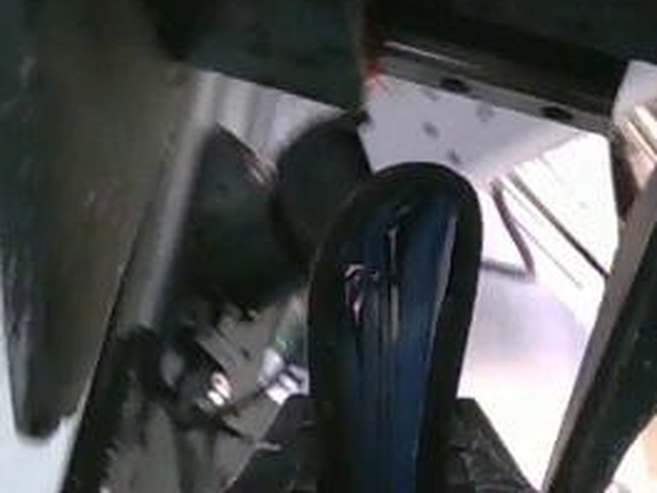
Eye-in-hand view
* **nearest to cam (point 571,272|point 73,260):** Point 73,260
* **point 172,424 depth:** 559 millimeters
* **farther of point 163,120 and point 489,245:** Point 489,245
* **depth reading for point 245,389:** 601 millimeters
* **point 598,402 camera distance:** 157 millimeters
